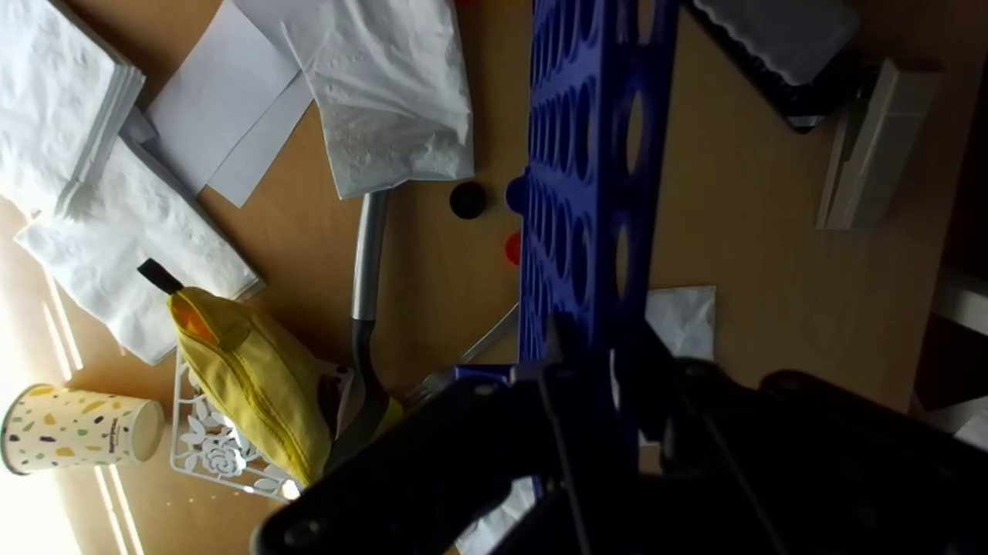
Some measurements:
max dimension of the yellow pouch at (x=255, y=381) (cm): 18
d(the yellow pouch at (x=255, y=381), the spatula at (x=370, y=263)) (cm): 14
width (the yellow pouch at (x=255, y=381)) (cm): 9
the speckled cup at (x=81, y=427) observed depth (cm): 53
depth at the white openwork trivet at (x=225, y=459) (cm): 57
